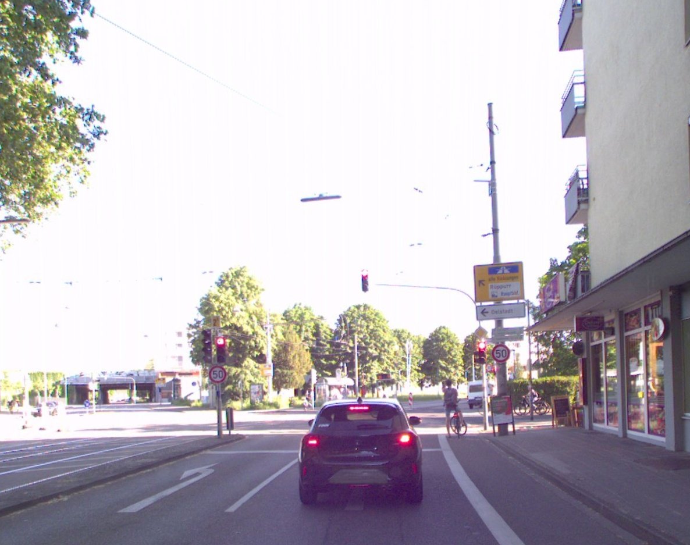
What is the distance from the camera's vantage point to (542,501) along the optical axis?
7.03 m

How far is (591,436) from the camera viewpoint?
1367cm

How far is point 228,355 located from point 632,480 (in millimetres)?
56928

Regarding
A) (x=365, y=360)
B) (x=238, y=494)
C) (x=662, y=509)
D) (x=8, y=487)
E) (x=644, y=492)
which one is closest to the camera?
(x=662, y=509)

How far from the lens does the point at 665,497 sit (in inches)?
247

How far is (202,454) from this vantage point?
45.6 feet

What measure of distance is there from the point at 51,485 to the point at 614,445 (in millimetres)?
10843

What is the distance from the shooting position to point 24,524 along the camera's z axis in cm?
640

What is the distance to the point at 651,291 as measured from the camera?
1147 centimetres

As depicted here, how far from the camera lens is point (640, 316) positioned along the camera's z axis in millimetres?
12612

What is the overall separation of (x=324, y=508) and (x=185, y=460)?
664cm

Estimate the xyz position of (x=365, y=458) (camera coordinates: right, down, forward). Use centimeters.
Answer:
(27, 236, 697)

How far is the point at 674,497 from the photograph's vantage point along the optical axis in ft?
20.6

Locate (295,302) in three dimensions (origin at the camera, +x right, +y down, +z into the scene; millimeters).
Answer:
(-6716, 4363, 79013)

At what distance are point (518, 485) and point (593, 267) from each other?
30.9 feet

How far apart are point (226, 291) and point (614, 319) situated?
160ft

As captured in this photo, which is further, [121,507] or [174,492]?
[174,492]

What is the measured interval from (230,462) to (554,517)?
26.4 ft

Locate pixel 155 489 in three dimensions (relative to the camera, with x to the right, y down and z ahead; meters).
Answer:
(-3.07, 3.45, 8.75)

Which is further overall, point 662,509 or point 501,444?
point 501,444

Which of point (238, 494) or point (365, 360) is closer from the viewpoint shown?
point (238, 494)

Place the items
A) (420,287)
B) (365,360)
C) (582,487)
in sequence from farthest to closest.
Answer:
(365,360), (420,287), (582,487)

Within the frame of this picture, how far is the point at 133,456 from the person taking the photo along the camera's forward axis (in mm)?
13654
